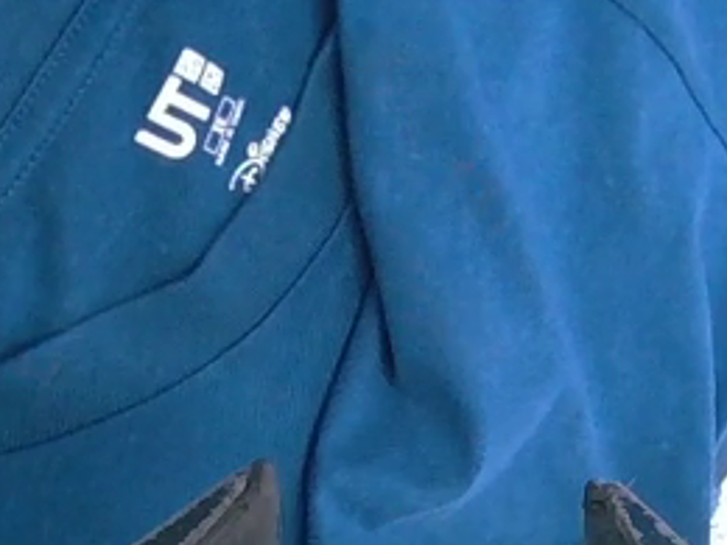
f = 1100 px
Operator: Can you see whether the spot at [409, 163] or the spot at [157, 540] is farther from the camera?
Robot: The spot at [409, 163]
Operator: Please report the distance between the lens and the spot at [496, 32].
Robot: 262 mm
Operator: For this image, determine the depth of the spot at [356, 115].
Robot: 246 mm
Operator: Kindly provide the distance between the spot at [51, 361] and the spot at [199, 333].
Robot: 33 mm
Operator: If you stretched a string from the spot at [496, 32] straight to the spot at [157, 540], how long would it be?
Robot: 177 mm
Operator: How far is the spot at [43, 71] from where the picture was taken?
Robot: 215 mm
